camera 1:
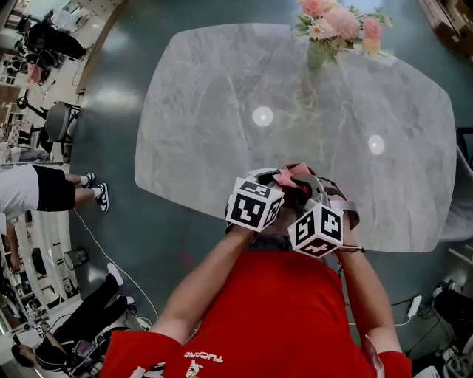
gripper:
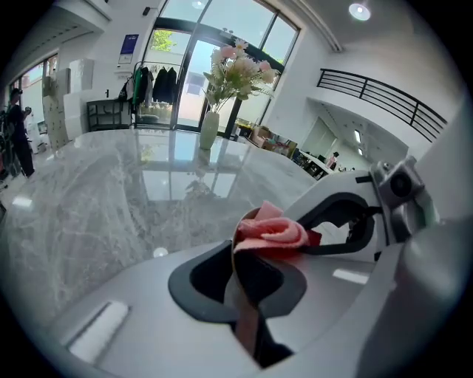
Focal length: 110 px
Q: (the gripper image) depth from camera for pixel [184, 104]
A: around 2298 mm
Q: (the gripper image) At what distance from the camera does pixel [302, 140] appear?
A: around 4099 mm
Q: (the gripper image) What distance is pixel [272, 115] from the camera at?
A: around 2998 mm
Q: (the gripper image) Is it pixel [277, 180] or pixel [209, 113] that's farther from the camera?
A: pixel [277, 180]
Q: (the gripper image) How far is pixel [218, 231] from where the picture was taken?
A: around 161 mm
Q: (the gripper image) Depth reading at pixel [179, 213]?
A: around 163 mm
